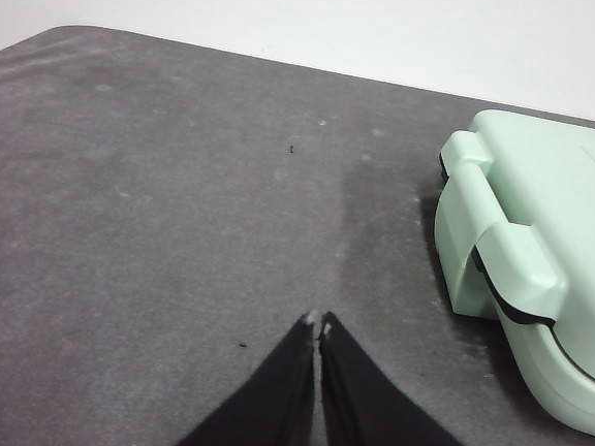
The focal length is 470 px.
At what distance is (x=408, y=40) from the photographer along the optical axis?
663mm

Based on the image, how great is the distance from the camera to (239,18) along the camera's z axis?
0.663 meters

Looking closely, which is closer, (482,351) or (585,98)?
(482,351)

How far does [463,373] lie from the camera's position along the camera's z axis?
26.4 cm

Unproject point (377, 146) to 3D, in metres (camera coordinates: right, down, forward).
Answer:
(0.086, -0.082, 0.497)

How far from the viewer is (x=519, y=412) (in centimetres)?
24.8

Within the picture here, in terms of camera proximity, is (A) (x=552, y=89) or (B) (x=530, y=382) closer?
(B) (x=530, y=382)

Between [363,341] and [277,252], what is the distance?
9.0 centimetres

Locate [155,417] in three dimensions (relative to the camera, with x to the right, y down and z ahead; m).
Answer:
(-0.065, 0.089, 0.220)

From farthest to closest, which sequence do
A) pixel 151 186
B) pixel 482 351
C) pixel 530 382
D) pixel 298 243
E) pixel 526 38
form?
1. pixel 526 38
2. pixel 151 186
3. pixel 298 243
4. pixel 482 351
5. pixel 530 382

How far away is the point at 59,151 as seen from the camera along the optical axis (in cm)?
39.2

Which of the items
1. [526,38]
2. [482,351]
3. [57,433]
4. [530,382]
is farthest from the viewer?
[526,38]

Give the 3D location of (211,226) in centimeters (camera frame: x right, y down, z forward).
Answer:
(-6.2, 0.3, 34.1)

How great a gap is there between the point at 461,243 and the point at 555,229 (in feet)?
0.187

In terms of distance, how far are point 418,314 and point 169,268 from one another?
160 mm

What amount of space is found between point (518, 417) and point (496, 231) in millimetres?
98

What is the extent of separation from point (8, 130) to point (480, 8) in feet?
1.916

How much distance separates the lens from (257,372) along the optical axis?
9.1cm

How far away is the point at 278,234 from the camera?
1.132ft

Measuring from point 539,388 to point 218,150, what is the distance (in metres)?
0.321

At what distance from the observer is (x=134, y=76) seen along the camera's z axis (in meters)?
0.550

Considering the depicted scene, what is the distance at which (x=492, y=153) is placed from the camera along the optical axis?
0.321 m

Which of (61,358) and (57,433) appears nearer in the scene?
(57,433)
